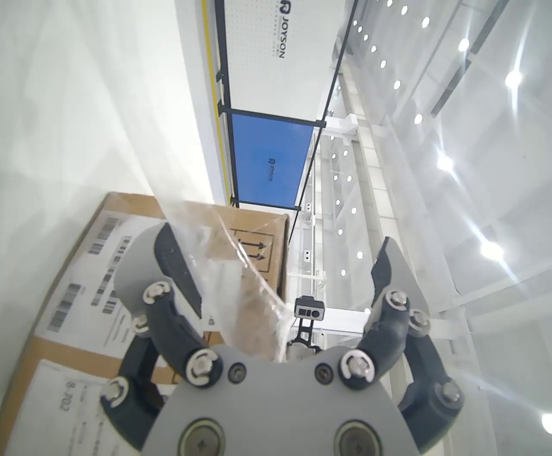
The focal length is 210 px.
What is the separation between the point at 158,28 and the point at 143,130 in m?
0.107

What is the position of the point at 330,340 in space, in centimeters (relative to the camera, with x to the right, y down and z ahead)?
(189.4, 429.5, 778.3)

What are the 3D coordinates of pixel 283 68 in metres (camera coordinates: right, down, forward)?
(0.022, -1.496, 1.886)

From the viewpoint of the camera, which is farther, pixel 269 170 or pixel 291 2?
pixel 269 170

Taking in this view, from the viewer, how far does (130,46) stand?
171mm

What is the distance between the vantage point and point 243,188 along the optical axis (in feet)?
10.541

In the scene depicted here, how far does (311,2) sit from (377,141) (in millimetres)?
9451

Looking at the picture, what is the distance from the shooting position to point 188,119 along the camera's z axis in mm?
307

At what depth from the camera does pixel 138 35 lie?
0.578 ft

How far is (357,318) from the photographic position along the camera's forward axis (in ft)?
21.603

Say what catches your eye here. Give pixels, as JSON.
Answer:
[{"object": "clear film", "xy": [224, 246]}]

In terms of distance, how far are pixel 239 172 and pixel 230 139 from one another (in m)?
0.521

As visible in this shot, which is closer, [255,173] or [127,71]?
[127,71]

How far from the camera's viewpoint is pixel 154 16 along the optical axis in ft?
0.625

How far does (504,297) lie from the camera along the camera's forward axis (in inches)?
154.24

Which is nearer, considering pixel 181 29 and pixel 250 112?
pixel 181 29

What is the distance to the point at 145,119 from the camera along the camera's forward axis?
0.218m

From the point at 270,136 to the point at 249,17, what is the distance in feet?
3.543
